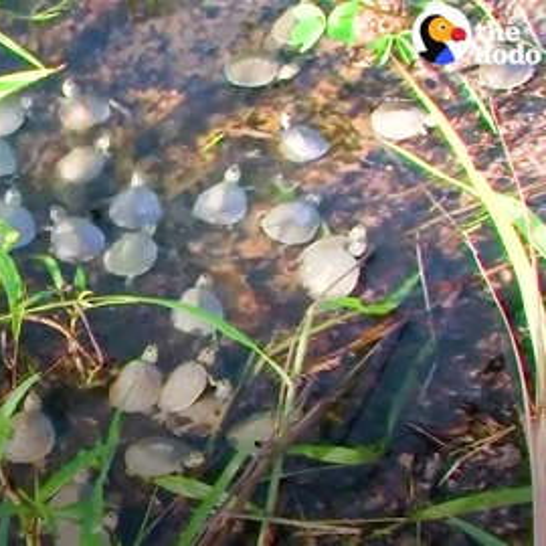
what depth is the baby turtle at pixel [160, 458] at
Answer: roughly 136.3 cm
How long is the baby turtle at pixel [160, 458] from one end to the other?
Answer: roughly 5.2 cm
